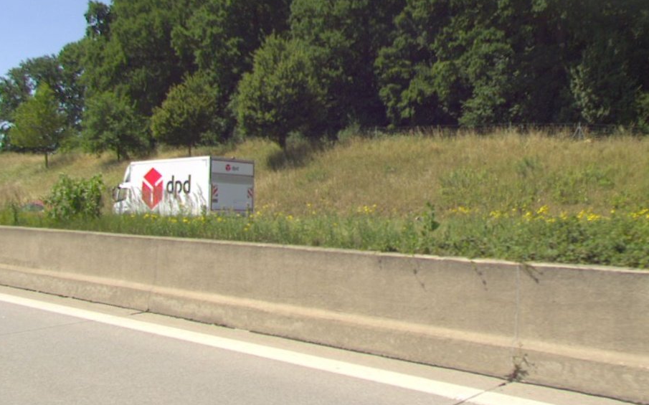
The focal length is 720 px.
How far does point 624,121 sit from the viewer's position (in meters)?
44.7

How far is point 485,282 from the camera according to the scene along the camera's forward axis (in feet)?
19.4

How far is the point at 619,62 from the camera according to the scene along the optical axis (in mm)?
45932

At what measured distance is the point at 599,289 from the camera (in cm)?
522

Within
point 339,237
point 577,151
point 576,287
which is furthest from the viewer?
point 577,151

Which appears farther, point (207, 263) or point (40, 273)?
point (40, 273)

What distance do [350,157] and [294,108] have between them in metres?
6.21

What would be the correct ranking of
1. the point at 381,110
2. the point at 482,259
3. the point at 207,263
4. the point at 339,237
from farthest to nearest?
the point at 381,110
the point at 207,263
the point at 339,237
the point at 482,259

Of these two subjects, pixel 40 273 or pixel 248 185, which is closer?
pixel 40 273

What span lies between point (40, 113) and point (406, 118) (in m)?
42.1

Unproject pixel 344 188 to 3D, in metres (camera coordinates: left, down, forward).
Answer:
(-1.18, -0.78, 41.87)

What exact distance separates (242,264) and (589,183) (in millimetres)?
27559

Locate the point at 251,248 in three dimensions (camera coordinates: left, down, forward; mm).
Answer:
(791, 478, 7826)

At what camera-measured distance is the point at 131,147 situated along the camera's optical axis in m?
68.2

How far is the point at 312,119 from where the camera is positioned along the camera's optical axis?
50870mm

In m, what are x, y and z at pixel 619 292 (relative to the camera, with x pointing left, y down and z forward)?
(-2.14, 0.63, 5.16)

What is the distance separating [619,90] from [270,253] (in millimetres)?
43446

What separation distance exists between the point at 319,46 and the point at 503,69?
18.8 meters

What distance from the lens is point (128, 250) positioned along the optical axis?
31.0 ft

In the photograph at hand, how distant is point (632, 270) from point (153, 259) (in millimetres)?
5912

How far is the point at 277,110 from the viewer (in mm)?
49428

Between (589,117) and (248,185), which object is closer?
(248,185)

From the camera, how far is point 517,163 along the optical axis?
36.9m
